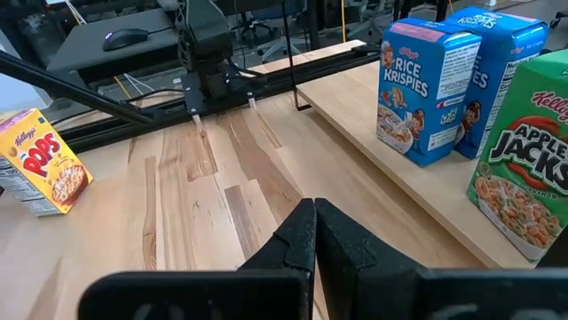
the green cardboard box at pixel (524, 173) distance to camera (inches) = 7.5
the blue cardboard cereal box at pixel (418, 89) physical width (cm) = 7.9
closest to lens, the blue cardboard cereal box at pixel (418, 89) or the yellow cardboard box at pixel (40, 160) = blue cardboard cereal box
